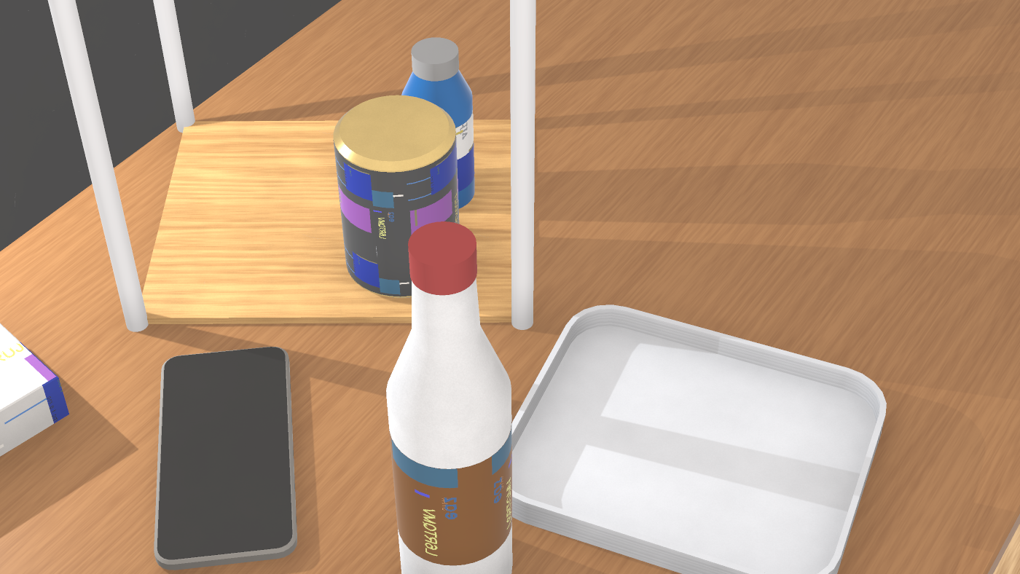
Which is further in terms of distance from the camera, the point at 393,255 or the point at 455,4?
the point at 455,4

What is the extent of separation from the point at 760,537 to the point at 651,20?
1.694 ft

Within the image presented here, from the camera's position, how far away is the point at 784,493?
86.7 cm

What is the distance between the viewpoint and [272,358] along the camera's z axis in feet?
3.08

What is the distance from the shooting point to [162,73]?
1.44m

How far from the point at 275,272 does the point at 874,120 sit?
0.45m

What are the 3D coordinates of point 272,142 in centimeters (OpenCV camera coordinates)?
(-16.9, -10.3, 110.1)

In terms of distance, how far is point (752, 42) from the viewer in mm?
1201

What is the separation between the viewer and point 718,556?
32.86 inches

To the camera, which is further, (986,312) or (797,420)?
(986,312)

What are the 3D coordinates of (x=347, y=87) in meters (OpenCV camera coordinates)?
(-0.121, -0.149, 1.159)

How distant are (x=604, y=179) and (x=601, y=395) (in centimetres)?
20.9

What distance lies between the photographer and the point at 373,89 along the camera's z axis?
1.16 m

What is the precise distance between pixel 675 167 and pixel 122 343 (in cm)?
39.7

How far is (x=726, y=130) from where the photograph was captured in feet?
3.67

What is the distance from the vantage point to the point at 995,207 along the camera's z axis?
1054mm

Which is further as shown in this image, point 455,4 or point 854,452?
point 455,4
